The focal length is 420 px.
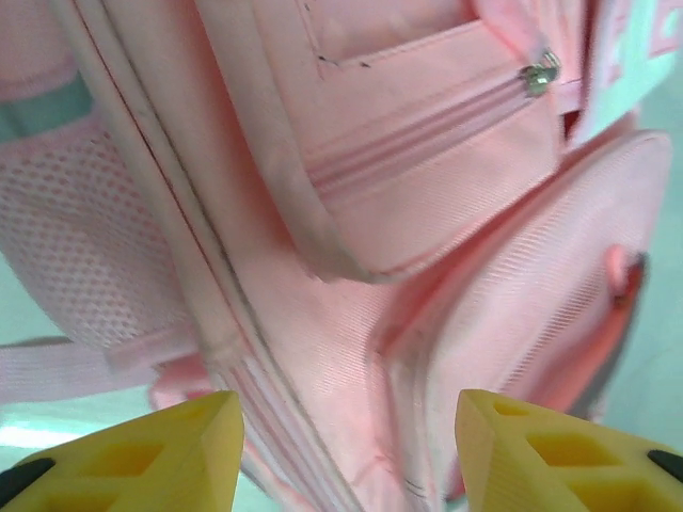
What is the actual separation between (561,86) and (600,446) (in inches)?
5.37

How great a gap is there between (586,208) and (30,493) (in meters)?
0.201

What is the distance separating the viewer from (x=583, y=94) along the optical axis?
16.3cm

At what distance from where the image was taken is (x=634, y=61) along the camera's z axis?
0.176 meters

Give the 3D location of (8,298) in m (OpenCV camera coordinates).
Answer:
(-0.137, 0.018, 0.170)

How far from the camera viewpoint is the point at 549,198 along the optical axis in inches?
6.35

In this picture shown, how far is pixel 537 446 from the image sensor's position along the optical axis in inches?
2.79

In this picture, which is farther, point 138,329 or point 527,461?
point 138,329

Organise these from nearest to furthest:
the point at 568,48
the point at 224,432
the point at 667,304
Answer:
the point at 224,432 < the point at 568,48 < the point at 667,304

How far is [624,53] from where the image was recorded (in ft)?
0.558

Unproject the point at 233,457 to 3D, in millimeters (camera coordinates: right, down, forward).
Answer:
(-23, 43, 88)

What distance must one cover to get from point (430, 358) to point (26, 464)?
104 millimetres

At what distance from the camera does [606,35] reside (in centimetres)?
15.9

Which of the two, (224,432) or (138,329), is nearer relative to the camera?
(224,432)

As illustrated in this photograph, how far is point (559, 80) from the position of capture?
0.154 meters

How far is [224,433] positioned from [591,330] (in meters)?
0.213

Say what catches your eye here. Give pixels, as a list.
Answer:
- mesh side pocket [74,244]
- bag [353,213]

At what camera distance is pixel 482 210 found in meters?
0.135
